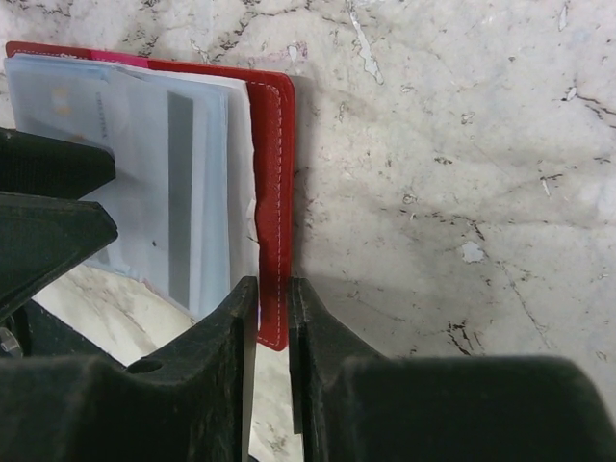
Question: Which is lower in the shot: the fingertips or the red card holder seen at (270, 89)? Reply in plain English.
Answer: The fingertips are lower in the shot.

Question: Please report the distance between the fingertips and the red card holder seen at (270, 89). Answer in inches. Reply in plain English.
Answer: The gap between the jaw tips and the red card holder seen at (270, 89) is about 2.6 in.

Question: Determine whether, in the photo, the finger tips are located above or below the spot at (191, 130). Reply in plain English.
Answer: The finger tips appear below the spot at (191, 130) in the photo.

